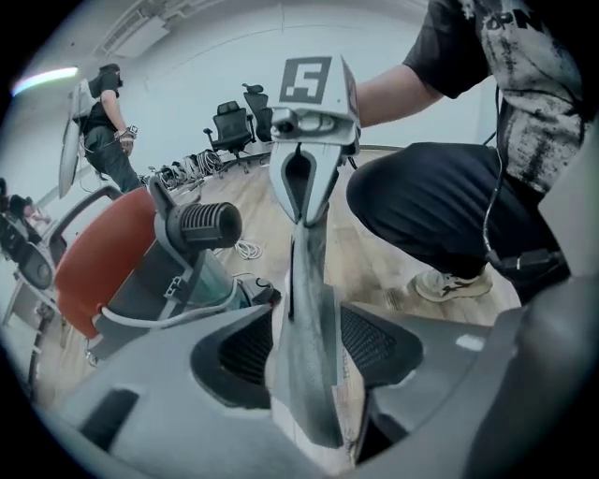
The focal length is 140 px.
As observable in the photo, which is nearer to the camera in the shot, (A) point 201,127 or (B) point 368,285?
(B) point 368,285

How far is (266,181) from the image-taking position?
130.4 cm

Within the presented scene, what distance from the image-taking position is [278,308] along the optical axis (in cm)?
40.9

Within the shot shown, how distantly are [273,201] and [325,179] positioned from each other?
85.5 centimetres

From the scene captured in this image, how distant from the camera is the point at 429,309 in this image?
33.3cm

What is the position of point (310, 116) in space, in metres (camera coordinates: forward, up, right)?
(0.126, 0.131, 0.006)

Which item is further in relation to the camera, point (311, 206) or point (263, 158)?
point (263, 158)

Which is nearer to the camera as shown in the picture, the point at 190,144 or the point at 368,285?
the point at 368,285

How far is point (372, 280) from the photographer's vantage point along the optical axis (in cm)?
44.8

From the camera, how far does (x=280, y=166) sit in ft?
0.560

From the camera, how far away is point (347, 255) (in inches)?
21.30

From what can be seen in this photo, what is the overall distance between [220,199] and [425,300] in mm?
1463

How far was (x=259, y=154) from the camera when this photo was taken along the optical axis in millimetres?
2213

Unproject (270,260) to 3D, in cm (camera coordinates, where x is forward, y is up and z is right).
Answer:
(56.2, -9.4, -13.5)

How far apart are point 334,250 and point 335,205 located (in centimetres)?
36.9

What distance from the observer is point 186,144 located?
1.838 m

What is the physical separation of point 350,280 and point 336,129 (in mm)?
441

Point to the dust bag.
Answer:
(309,375)
